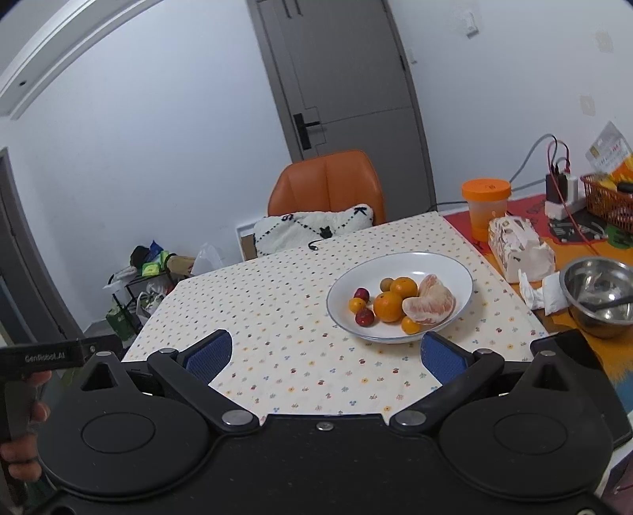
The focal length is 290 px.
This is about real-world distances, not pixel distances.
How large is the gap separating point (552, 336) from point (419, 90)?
173.9 centimetres

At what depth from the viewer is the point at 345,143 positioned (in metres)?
1.738

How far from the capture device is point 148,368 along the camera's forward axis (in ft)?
0.253

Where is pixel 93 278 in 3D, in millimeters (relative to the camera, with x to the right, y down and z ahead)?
(-2033, 145, 2007)

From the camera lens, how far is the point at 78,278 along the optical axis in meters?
1.998

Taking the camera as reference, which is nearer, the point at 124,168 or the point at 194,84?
the point at 194,84

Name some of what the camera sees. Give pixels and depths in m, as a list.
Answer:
- white bowl [443, 262]: 0.426 m

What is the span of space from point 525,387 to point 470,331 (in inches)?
11.87

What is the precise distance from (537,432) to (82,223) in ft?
8.922

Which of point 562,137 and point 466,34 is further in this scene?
point 466,34

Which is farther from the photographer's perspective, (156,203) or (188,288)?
(156,203)

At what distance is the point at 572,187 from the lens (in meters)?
0.475

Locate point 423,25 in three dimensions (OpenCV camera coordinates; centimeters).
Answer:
(51.3, -122.8, 111.0)

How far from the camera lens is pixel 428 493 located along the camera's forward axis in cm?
3.5

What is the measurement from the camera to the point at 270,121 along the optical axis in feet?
5.453

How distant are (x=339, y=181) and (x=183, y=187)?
1.243 m

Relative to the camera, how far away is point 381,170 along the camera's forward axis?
5.977 ft

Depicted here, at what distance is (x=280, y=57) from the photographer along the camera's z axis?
1.481 metres
